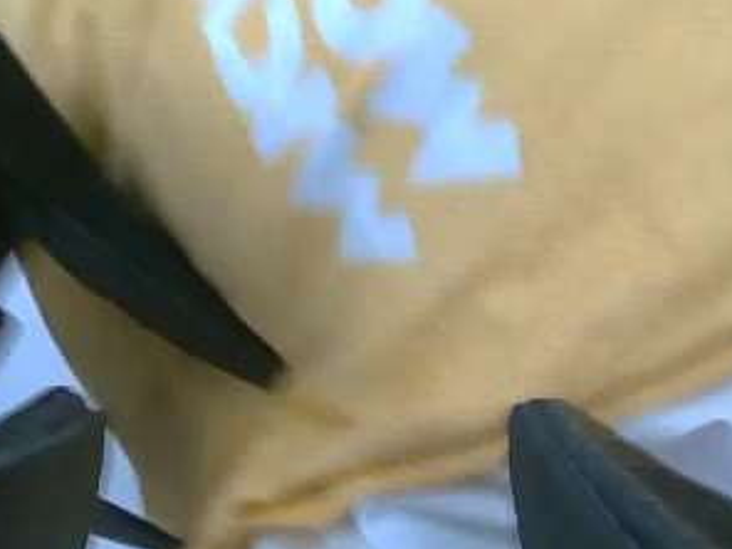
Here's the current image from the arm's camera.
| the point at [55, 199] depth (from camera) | 22 centimetres |
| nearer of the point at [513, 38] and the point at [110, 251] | The point at [513, 38] |
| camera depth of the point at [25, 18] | 24 centimetres |
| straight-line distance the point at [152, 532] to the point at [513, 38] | 14 centimetres |
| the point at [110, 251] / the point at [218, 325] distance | 3 centimetres |
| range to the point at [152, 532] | 23 centimetres |
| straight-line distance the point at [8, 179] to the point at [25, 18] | 5 centimetres |
